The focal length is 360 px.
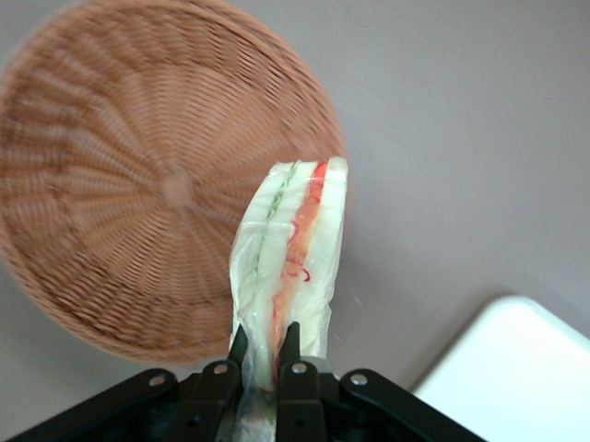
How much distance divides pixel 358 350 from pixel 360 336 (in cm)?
1.5

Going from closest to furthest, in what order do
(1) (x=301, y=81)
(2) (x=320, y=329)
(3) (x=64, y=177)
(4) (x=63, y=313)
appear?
(2) (x=320, y=329) < (1) (x=301, y=81) < (4) (x=63, y=313) < (3) (x=64, y=177)

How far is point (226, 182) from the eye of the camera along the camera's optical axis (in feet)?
1.051

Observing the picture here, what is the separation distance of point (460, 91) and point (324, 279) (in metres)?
0.243

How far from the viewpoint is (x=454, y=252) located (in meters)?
0.330

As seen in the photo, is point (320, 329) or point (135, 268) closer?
point (320, 329)

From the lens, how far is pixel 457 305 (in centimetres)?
33.9

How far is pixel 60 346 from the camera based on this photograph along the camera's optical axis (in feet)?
1.211

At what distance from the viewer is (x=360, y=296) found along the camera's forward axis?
1.123 feet

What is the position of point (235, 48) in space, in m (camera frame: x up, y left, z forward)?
(0.138, 0.048, 0.277)

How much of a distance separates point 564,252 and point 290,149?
0.267 m

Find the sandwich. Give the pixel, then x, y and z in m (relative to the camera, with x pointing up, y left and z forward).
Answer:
(297, 241), at (-0.007, 0.000, 0.156)

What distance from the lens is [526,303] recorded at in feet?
1.086

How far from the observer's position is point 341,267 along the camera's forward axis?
1.111ft

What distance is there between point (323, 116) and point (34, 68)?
0.228m

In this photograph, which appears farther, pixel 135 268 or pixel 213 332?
pixel 135 268

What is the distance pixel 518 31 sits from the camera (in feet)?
0.972

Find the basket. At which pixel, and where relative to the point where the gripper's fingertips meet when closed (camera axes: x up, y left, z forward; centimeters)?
[139, 176], offset (9.8, 13.2, 16.2)

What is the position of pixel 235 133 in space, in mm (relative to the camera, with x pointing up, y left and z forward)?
(81, 54, 313)
